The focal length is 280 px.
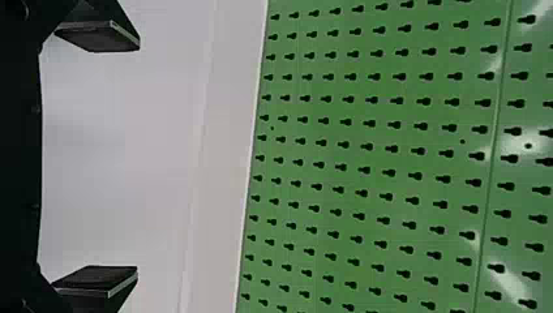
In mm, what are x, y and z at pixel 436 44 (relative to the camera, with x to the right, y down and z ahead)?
(313, -226, 552)

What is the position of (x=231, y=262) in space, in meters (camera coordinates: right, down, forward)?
(-0.111, 0.249, 0.674)

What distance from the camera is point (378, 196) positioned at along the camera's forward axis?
23.12 inches

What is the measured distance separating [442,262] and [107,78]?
0.640 meters

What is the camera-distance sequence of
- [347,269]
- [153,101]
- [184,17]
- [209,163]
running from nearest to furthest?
[153,101] → [184,17] → [209,163] → [347,269]

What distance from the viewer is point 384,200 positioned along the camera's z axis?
1.912ft

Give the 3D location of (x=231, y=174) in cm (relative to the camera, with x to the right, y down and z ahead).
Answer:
(-10.4, 3.3, 63.1)

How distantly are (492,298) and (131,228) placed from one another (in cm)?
63.0

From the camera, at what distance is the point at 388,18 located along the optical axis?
1.930 feet

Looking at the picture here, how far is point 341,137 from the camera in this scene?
62.1 cm

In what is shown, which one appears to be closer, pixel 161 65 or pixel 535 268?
pixel 161 65

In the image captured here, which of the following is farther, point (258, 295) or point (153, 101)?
point (258, 295)

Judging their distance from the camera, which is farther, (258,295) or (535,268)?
(258,295)

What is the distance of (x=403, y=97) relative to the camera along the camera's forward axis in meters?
0.573

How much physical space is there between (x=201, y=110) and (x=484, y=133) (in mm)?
526

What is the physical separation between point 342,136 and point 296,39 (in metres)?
0.257

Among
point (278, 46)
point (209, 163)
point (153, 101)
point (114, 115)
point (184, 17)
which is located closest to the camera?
point (114, 115)

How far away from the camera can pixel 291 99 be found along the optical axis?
66.9 cm

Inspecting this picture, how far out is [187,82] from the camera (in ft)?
1.567

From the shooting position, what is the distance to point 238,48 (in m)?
0.608

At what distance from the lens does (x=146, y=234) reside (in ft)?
1.414

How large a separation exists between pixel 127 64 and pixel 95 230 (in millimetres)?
221

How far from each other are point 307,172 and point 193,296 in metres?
0.349
